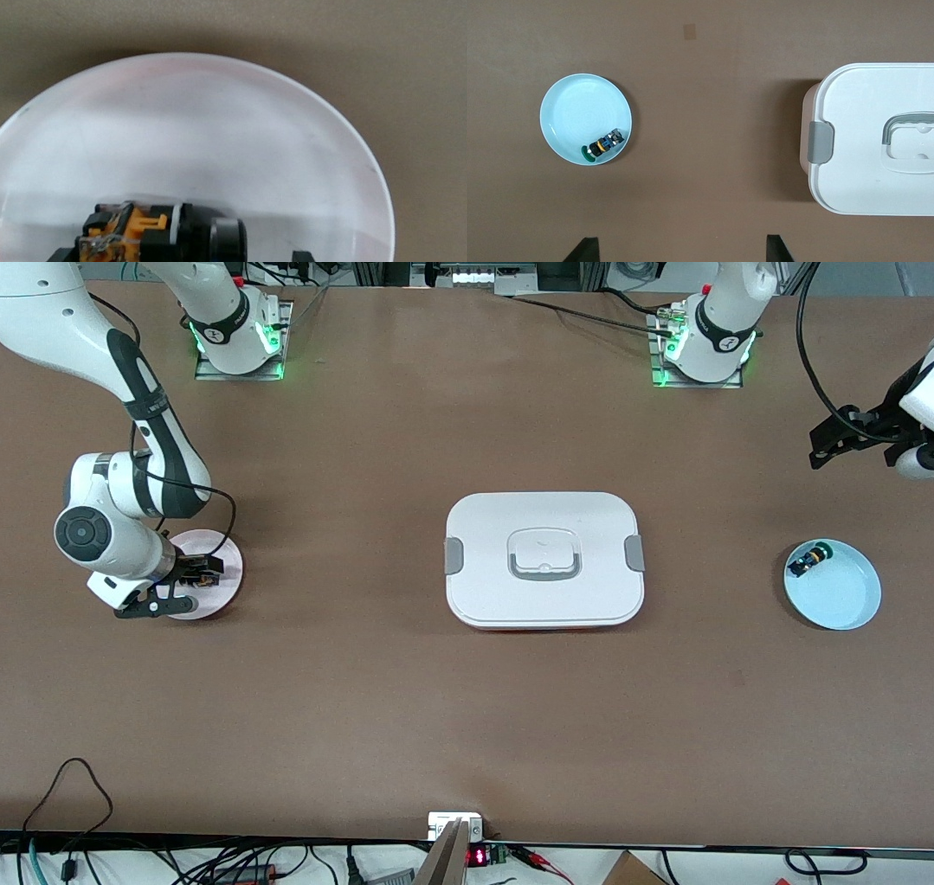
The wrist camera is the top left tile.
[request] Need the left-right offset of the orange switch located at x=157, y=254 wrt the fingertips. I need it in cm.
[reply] 1.0 cm left
